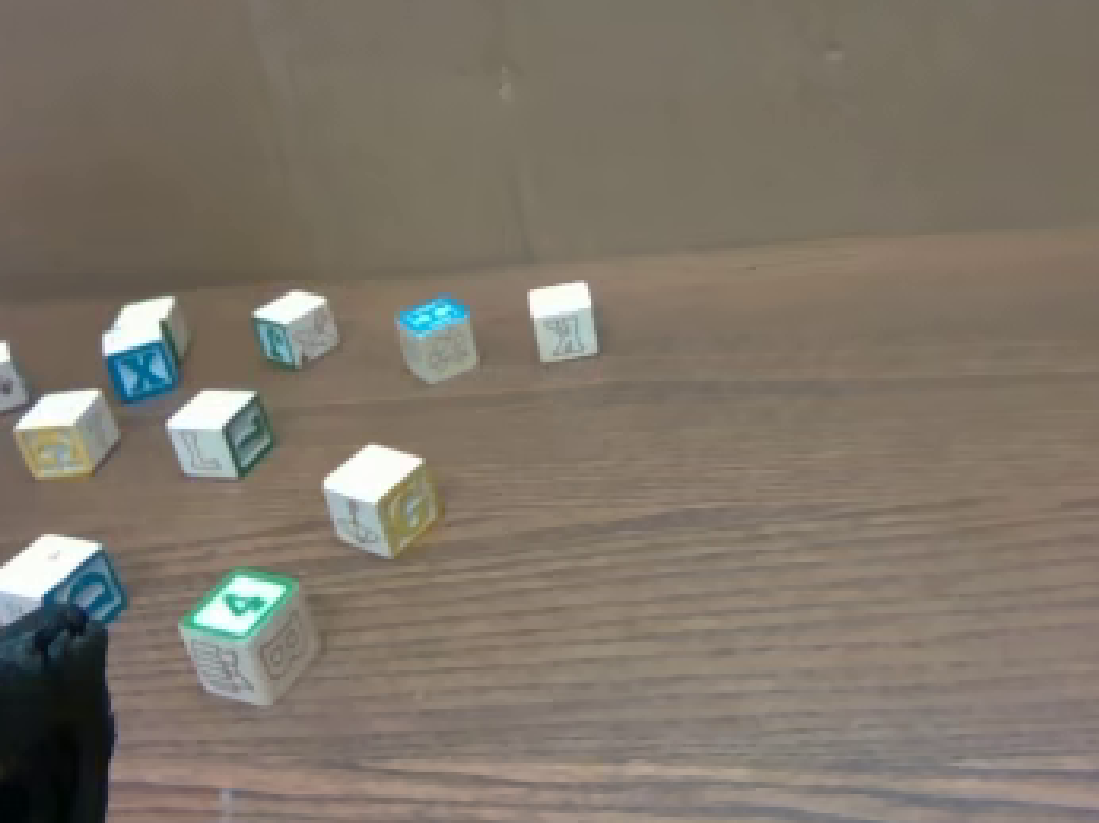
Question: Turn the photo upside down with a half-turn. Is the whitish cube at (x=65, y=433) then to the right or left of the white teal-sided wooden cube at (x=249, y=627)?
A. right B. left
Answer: A

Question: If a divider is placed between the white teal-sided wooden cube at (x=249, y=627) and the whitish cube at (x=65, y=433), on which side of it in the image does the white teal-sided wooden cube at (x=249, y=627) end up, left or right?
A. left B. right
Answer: B

